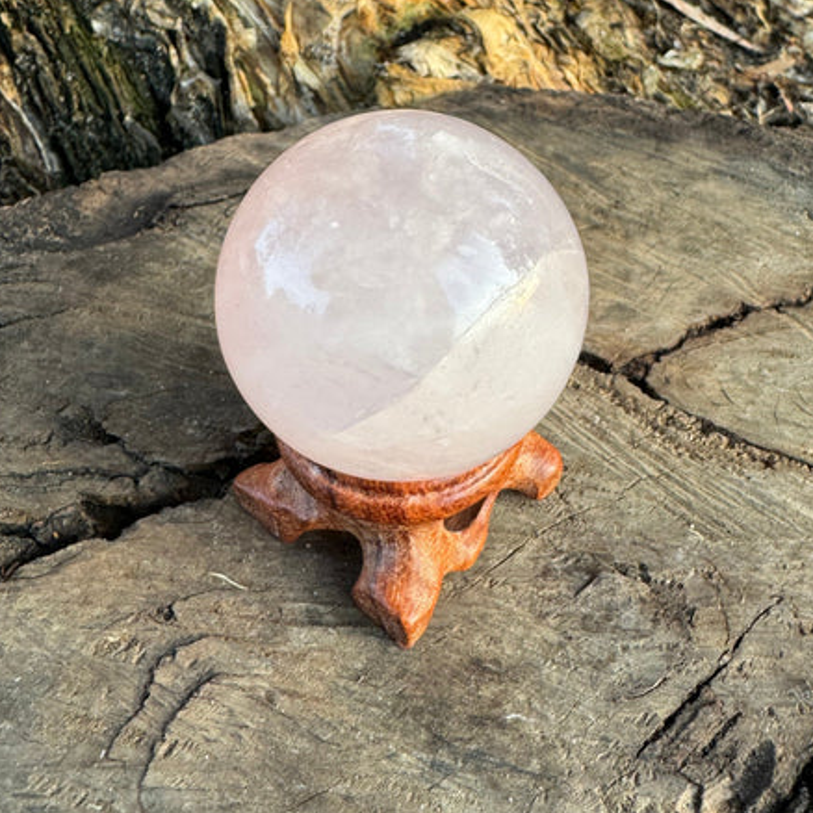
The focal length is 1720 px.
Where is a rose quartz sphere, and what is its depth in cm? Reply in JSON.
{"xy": [401, 296], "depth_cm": 26.9}
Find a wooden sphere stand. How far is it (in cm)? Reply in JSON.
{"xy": [398, 522], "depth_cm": 30.5}
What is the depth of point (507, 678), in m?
0.291
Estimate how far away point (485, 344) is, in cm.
27.6
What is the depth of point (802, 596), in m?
0.302
